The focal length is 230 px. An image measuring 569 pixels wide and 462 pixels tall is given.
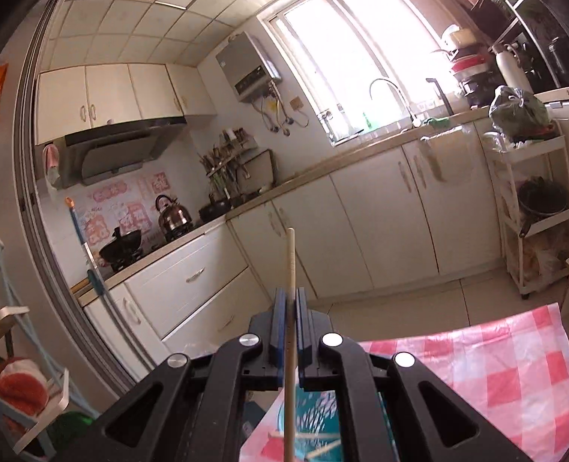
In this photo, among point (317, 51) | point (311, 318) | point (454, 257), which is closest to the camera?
point (311, 318)

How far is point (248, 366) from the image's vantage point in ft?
0.235

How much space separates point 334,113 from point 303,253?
1.025 meters

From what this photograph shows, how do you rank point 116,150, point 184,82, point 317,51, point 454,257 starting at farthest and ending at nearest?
point 184,82 → point 317,51 → point 116,150 → point 454,257

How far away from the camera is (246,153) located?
182.9 centimetres

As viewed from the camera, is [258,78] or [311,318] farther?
[258,78]

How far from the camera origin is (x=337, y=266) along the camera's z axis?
1245 millimetres

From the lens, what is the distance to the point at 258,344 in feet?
0.258

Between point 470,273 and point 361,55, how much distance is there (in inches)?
61.94

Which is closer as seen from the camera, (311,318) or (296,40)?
(311,318)

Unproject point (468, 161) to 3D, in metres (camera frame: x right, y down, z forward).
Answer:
(0.700, -0.274, 0.645)

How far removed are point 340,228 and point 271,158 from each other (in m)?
0.892

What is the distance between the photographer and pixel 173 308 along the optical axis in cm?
103.3

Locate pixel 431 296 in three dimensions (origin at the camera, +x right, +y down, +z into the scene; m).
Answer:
(0.749, 0.328, 0.972)

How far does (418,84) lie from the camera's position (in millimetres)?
1121

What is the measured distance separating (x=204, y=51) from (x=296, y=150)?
139.7 centimetres

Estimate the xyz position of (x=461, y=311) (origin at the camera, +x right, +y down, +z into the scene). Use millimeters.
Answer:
(796, 353, 761)

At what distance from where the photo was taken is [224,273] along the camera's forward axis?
136.7 centimetres

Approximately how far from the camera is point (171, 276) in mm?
1082

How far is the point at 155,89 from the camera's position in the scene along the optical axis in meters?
1.350

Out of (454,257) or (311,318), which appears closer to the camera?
(311,318)

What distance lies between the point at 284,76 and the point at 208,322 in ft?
5.773

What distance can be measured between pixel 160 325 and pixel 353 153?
4.042ft
